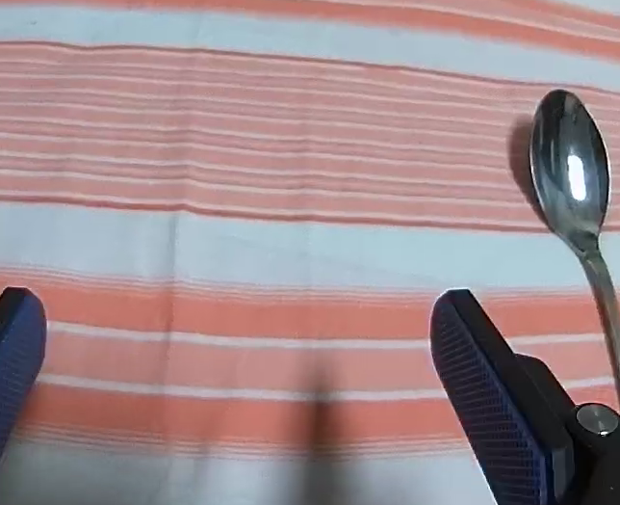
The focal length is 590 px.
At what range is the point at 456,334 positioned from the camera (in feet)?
0.370

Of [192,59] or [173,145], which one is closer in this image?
[173,145]

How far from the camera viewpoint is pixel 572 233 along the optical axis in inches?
8.70

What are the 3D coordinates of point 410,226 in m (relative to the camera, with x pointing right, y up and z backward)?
(0.036, 0.009, -0.213)

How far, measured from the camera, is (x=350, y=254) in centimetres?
20.3

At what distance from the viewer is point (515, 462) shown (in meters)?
0.085

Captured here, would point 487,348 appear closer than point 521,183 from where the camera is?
Yes

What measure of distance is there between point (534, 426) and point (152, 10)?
0.238 m

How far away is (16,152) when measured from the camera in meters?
0.197

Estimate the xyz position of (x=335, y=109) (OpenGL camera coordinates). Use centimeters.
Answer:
(1.1, 5.7, -23.5)

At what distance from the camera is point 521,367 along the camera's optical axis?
0.316 ft

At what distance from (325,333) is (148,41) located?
146mm

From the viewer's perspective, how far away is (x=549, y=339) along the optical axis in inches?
7.82

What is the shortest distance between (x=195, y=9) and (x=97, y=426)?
18.7 centimetres

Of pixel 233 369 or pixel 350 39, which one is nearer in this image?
pixel 233 369

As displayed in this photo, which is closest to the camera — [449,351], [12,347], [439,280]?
[12,347]

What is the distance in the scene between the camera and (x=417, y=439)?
0.572 feet

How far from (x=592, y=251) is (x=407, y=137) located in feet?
0.292

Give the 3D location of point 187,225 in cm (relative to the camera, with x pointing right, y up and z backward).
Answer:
(-4.1, 0.9, -19.7)

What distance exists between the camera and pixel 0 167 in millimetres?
193

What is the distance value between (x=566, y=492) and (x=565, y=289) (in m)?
0.149

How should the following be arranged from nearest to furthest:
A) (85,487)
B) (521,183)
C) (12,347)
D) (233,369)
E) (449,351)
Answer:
(12,347)
(449,351)
(85,487)
(233,369)
(521,183)

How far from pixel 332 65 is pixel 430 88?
45 millimetres
